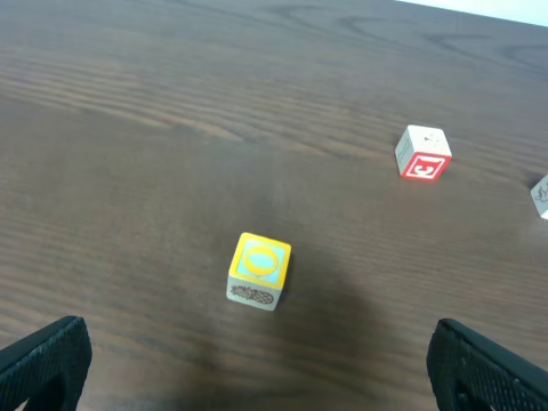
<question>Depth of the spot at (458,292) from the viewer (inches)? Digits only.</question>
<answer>9.8</answer>
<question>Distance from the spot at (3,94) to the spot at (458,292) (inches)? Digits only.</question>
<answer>15.2</answer>
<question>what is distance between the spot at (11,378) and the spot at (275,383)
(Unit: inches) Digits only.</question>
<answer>6.1</answer>
